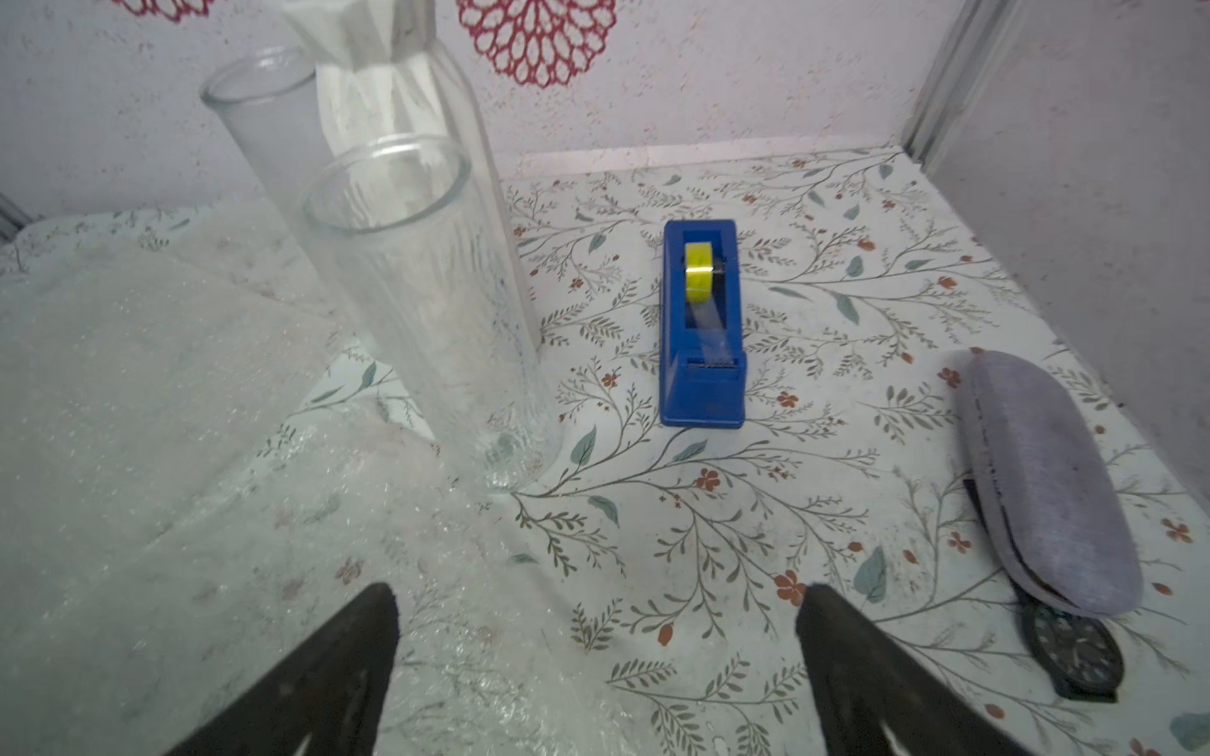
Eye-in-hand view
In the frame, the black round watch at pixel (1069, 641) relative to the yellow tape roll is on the right.
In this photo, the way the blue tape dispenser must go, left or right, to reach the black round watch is right.
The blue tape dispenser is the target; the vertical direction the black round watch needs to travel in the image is up.
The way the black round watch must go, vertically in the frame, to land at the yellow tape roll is up.
